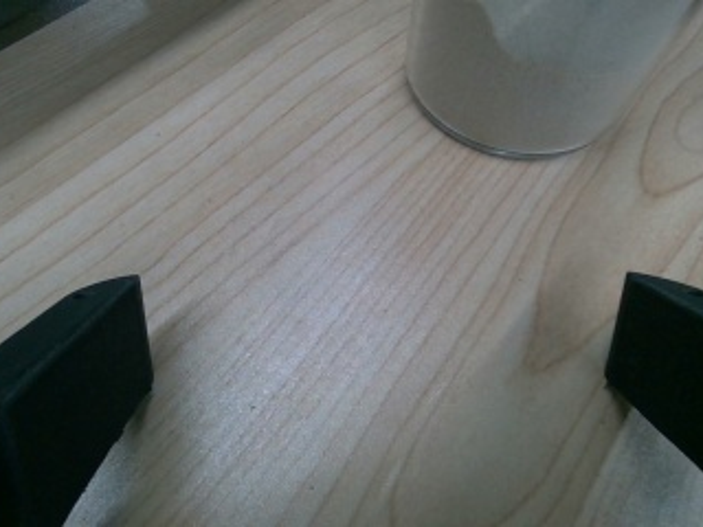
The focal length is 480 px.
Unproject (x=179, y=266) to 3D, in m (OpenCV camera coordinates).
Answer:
(-0.037, 0.001, 0.100)

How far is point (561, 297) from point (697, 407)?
35mm

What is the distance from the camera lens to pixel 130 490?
0.08 meters

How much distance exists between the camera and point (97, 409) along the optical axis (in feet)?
0.21

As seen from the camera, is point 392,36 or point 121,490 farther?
point 392,36

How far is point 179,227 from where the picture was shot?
0.340ft

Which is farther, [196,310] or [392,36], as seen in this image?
[392,36]

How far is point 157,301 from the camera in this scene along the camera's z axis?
9.6 centimetres

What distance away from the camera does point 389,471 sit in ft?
0.28

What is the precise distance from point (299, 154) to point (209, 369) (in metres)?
0.05

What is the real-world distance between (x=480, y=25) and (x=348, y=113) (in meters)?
0.04

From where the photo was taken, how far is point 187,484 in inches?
3.23

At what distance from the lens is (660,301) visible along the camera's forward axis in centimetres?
7.6

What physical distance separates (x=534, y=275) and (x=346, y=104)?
6.2 centimetres

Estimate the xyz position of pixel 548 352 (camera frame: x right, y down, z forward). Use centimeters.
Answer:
(3.9, 1.8, 9.7)

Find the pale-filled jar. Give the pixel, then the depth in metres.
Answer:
(532, 75), 0.097 metres

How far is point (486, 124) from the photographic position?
110 mm
